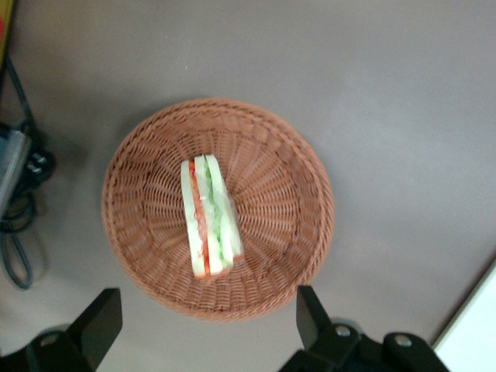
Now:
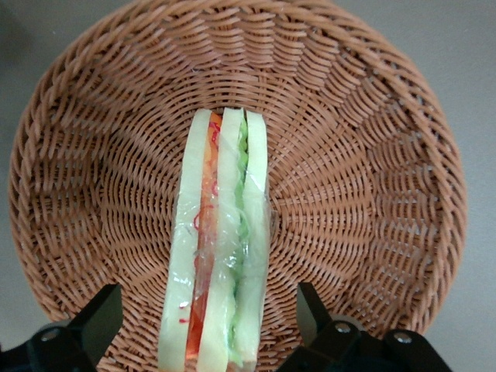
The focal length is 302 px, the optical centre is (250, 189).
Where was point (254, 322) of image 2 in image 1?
[229, 248]
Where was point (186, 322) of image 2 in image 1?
[201, 256]
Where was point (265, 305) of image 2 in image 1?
[255, 253]
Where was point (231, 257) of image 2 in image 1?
[213, 226]
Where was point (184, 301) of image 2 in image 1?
[198, 248]
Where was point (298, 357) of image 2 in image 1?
on the gripper
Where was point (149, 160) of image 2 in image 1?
[166, 194]
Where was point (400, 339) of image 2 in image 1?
on the gripper
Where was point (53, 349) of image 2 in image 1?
on the gripper
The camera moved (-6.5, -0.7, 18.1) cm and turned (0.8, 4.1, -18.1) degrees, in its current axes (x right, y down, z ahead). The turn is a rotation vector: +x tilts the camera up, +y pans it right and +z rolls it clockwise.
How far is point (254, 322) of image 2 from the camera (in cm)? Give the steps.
Match in image 1: (229, 248)
Lens distortion: small
Corrected for the turn = (229, 248) rotated by (-0.8, -4.1, 18.1) degrees = (189, 240)
Disparity in y = 240 - 322 = -82 px
Pixels from centre = 240 - 189 = 51 px
Depth = (focal length × move down - pixels from centre × move ahead) / disparity = (302 × (-0.7) - 51 × 18.1) / (-82) = (-211.4 - 923.1) / (-82) = -1134.5 / (-82) = 13.8 cm
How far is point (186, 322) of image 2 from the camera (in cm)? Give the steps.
Match in image 1: (201, 256)
Lens distortion: small
Corrected for the turn = (201, 256) rotated by (-0.8, -4.1, 18.1) degrees = (159, 239)
Disparity in y = 239 - 322 = -83 px
Pixels from centre = 239 - 189 = 50 px
Depth = (focal length × move down - pixels from centre × move ahead) / disparity = (302 × (-0.7) - 50 × 18.1) / (-83) = (-211.4 - 905) / (-83) = -1116.4 / (-83) = 13.5 cm
